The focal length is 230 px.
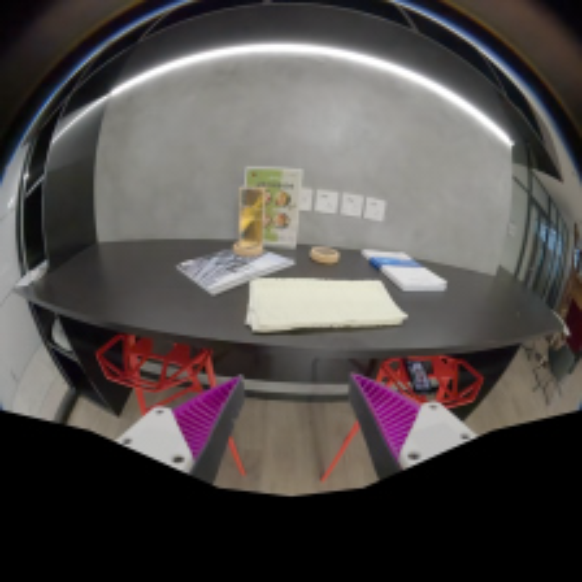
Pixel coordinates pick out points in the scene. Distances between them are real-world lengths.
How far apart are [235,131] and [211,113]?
0.148m

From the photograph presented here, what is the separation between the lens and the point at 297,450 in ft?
3.443

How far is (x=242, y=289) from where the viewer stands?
55.4 centimetres

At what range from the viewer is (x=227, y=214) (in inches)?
34.12

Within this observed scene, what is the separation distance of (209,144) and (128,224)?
0.554 metres

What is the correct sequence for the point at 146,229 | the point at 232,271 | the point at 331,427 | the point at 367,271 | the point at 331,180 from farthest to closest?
the point at 331,427 → the point at 146,229 → the point at 331,180 → the point at 367,271 → the point at 232,271

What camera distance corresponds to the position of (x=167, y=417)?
0.084m

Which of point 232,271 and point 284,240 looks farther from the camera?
point 284,240

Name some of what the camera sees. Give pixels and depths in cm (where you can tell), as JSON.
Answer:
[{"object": "booklet", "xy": [232, 268], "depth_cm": 63.9}, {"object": "pale cream towel", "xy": [323, 305], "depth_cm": 48.9}, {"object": "upright printed card", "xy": [268, 211]}, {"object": "dark table", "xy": [157, 292], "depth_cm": 50.4}]

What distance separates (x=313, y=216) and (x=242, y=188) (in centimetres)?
33.4

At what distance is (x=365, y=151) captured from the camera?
74.3cm

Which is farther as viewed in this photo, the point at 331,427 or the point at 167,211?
the point at 331,427

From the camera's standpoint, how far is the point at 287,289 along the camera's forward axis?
53.7 cm

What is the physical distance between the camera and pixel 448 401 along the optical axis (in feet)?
1.889

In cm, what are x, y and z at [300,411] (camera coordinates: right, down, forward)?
(5.6, 77.9, 131.3)

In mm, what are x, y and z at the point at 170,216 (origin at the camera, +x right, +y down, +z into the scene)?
(-532, -322, 860)

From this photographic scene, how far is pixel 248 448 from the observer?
3.405 feet

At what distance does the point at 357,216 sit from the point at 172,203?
78.4 centimetres
